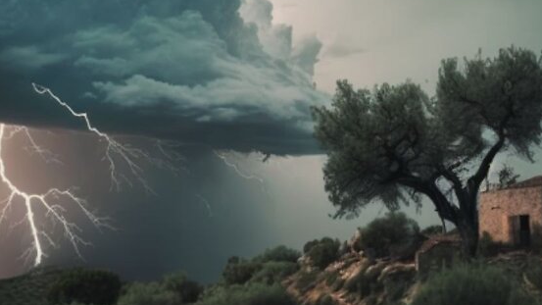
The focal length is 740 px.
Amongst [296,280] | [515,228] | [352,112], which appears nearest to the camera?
[352,112]

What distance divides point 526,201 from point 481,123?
902cm

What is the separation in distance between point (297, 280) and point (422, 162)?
2257cm

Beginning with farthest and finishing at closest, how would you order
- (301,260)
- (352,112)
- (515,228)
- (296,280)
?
(301,260), (296,280), (515,228), (352,112)

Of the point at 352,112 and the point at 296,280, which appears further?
the point at 296,280

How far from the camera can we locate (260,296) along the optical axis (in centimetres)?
3672

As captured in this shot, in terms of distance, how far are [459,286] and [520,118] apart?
99.5ft

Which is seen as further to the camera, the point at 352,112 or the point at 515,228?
the point at 515,228

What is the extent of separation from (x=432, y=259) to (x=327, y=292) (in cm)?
1000

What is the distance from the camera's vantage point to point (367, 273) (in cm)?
5306

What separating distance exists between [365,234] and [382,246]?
1.97 meters

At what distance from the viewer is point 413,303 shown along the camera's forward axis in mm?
21827

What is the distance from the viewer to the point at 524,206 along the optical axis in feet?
173

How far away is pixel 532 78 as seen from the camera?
147 ft

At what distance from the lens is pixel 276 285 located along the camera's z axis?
39401 mm

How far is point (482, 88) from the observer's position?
45.4 metres

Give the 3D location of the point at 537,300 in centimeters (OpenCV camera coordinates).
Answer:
(643, 359, 1869)

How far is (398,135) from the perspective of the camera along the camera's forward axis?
147 feet

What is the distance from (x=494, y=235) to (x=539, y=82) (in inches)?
553

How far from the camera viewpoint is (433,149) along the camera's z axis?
150 ft

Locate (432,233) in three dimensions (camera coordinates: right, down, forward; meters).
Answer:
(14.82, 7.51, 70.16)

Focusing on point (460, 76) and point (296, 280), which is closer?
point (460, 76)

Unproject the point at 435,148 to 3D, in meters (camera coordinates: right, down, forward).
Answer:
(9.89, -0.25, 45.88)
